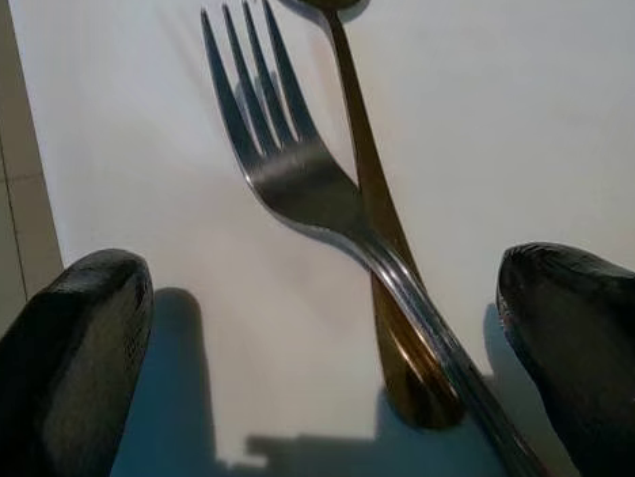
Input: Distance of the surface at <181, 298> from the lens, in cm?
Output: 11.5 cm
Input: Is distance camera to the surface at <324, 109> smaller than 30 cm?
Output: Yep
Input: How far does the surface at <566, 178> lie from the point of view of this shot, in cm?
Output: 16.4 cm
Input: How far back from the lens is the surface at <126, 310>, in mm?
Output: 86 mm
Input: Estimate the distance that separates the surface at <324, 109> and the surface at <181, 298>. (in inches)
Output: 2.7 in
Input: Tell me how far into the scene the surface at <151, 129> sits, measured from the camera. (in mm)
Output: 134 mm
